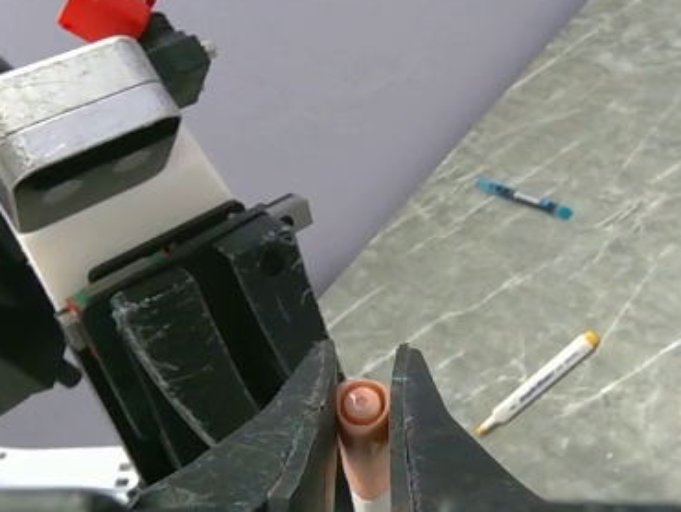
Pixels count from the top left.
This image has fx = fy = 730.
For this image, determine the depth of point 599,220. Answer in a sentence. Its depth is about 57.4 cm.
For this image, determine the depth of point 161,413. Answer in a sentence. Its depth is about 20.6 cm.
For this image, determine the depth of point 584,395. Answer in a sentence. Its depth is about 49.8 cm.
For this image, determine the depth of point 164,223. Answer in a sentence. Its depth is about 21.1 cm.
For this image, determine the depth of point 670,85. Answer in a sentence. Its depth is about 60.5 cm.
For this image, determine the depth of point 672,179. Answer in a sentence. Its depth is about 55.0 cm.
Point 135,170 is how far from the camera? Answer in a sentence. The camera is 19.2 cm from point 135,170.
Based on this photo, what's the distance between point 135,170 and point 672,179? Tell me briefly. 47.7 cm
